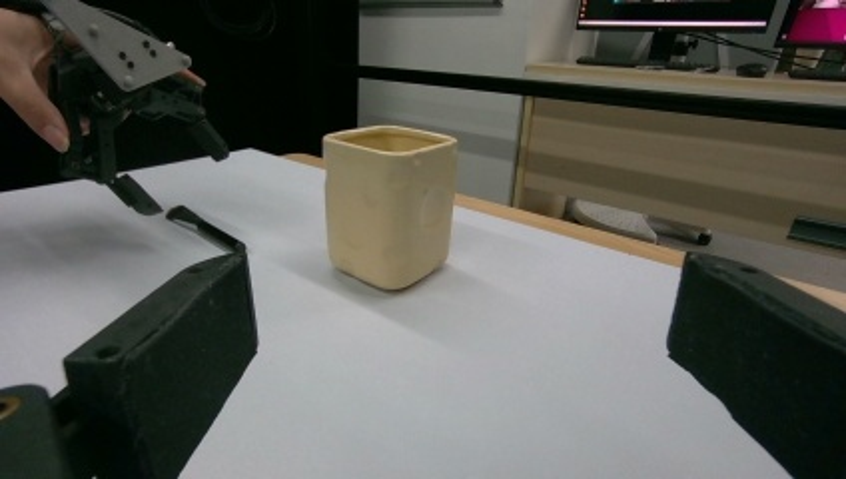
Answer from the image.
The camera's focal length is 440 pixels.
The width of the cup at <390, 204> is 96 millimeters.
Between the cup at <390, 204> and the brush handle at <204, 228>, the more distant from the lens is the brush handle.
